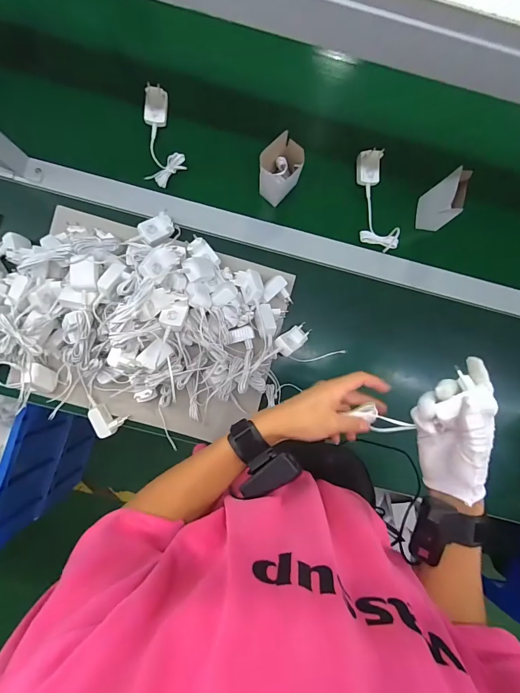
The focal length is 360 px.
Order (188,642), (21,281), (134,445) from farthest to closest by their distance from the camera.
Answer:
(134,445), (21,281), (188,642)

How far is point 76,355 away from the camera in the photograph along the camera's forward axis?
1.999ft

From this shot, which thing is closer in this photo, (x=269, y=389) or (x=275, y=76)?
(x=269, y=389)

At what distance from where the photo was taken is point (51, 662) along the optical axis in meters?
0.187

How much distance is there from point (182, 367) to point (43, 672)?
480mm

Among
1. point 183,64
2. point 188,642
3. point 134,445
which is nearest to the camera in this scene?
point 188,642

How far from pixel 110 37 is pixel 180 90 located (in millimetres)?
164

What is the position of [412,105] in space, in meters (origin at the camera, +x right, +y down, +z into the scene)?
(0.311, -0.493, 0.729)

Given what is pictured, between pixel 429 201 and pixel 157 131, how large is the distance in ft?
1.788

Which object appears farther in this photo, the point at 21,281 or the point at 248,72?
the point at 248,72

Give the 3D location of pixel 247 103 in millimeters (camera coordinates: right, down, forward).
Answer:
(-30, -597, 875)

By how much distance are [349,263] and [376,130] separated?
1.093 ft

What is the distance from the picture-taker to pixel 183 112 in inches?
34.57

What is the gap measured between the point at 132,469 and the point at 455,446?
1.458m

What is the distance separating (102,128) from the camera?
0.823m

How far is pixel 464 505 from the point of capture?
402 millimetres

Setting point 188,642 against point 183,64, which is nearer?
point 188,642

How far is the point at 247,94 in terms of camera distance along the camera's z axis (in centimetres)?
86.2

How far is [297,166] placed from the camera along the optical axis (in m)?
0.642

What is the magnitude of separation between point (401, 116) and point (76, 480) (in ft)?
5.331

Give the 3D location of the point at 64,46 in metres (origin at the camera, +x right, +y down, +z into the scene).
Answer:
(-0.399, -0.611, 0.726)

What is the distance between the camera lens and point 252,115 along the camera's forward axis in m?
0.891

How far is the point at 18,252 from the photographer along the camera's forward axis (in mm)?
620
